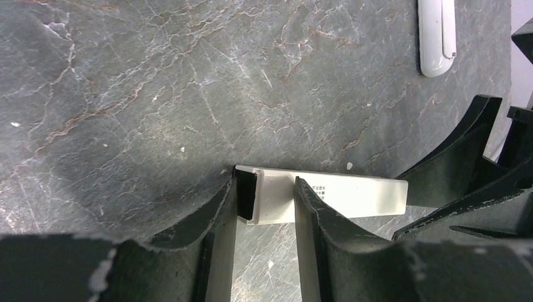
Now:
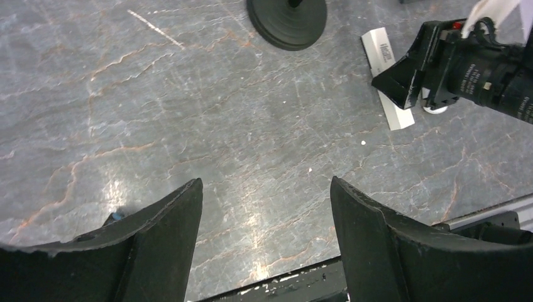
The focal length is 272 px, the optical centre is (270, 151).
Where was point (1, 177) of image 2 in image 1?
out of view
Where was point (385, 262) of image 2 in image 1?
on the gripper
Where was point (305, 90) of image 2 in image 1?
[229, 100]
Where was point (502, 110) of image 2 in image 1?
moved
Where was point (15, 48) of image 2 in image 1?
out of view
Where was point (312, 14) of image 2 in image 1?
out of view
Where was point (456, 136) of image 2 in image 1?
[450, 101]
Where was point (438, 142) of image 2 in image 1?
[434, 118]
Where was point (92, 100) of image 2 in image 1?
out of view
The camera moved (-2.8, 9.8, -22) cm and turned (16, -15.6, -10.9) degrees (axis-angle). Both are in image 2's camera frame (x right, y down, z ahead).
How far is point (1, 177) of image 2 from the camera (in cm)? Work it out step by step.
Same point in image 1: out of view, so can't triangulate
Depth by eye: about 25.0 cm
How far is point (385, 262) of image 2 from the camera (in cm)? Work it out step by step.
Same point in image 1: it moves with the camera, so can't triangulate
Depth by eye: about 8.1 cm
